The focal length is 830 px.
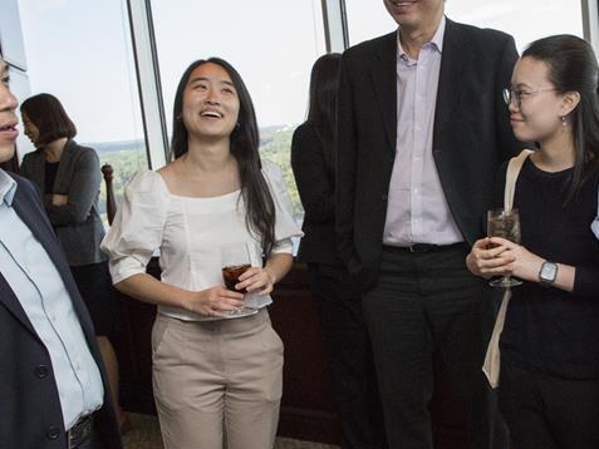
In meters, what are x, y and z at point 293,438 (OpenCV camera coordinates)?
(-0.03, 1.09, 4.17)

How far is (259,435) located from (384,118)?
3.56 ft

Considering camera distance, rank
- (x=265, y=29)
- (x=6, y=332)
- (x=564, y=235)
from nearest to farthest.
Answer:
1. (x=6, y=332)
2. (x=564, y=235)
3. (x=265, y=29)

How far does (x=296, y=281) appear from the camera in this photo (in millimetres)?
3964

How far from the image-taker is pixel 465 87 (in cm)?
257

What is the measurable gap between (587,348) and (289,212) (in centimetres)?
103

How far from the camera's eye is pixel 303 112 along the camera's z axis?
6.04 metres

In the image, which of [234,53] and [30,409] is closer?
[30,409]

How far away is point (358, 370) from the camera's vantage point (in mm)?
3533

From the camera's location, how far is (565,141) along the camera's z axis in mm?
2115

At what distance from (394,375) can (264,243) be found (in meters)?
0.63

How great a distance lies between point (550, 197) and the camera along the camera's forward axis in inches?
83.4

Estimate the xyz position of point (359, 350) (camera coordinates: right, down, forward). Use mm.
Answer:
(259, 539, 3505)

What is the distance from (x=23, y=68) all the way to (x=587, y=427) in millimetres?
5029

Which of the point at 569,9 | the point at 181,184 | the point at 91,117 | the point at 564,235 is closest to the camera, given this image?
the point at 564,235

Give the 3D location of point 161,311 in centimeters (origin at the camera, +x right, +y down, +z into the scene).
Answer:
(-42, 27, 252)

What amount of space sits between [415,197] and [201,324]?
30.4 inches

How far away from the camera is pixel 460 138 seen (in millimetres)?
2551

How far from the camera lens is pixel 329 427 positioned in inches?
160

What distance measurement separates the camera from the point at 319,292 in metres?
3.56

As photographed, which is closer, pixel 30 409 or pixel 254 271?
pixel 30 409

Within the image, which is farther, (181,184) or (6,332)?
(181,184)

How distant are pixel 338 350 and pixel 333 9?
2917 millimetres
